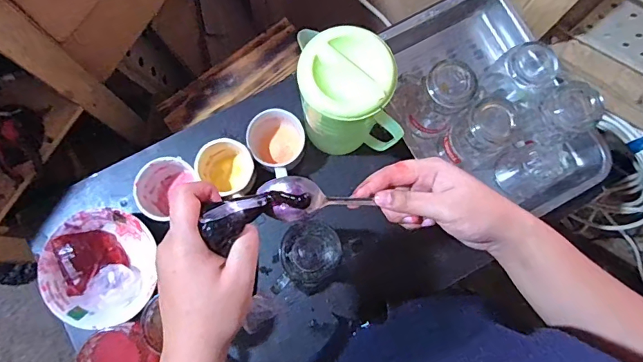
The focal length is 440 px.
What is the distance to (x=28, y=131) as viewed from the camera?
0.686m

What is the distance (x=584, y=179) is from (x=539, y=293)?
358 mm

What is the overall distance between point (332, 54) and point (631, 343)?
38.3 cm

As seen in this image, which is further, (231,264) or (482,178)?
(482,178)

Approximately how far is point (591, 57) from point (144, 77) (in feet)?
2.721

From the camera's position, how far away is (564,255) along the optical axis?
0.365 m

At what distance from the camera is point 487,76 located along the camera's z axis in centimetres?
66.9

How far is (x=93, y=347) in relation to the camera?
52.5cm

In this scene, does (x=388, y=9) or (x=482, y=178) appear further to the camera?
(x=388, y=9)

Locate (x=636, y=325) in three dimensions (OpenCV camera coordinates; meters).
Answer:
(0.259, 0.119, 0.361)

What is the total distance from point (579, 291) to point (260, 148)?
440 millimetres

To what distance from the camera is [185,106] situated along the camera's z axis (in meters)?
0.786

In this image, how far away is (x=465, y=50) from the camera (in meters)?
0.692

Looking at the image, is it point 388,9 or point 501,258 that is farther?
point 388,9

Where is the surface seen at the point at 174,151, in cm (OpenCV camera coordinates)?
(-22.0, -4.4, 65.6)

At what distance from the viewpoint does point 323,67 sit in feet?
1.588

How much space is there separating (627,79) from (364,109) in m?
0.528

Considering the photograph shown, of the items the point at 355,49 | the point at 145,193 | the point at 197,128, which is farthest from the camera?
the point at 197,128

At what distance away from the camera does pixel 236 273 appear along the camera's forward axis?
0.315 meters

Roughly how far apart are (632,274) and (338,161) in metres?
1.116

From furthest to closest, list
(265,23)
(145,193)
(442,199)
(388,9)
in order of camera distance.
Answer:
(265,23)
(388,9)
(145,193)
(442,199)

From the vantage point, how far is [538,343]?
318 mm

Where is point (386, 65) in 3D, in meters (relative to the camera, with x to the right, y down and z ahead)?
(0.073, -0.129, 0.487)
